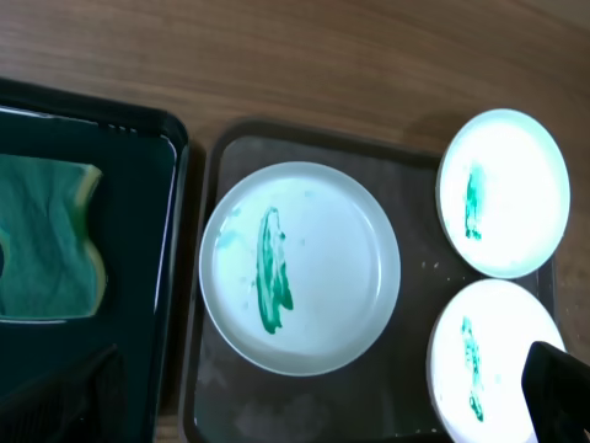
Projected onto the approach axis, the distance from the fingertips to the green-yellow sponge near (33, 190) comes to 18.4 cm.
With respect to the gripper tips, the lateral displacement of the green-yellow sponge is 20.2 cm left.
